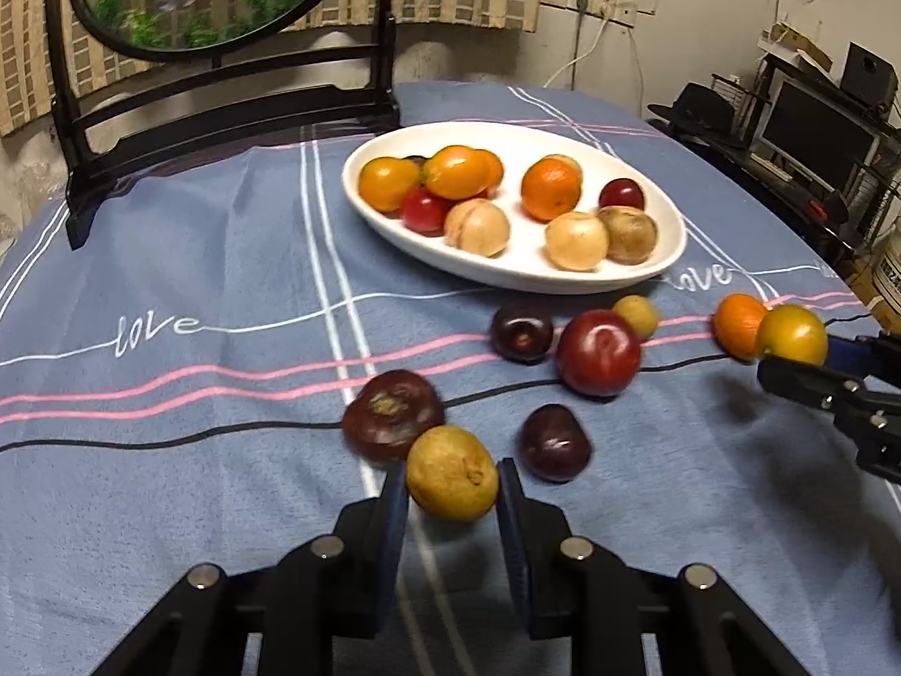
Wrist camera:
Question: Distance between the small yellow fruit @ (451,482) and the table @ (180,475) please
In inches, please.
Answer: 4.9

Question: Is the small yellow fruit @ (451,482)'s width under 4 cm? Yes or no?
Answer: Yes

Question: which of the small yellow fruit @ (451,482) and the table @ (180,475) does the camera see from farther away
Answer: table

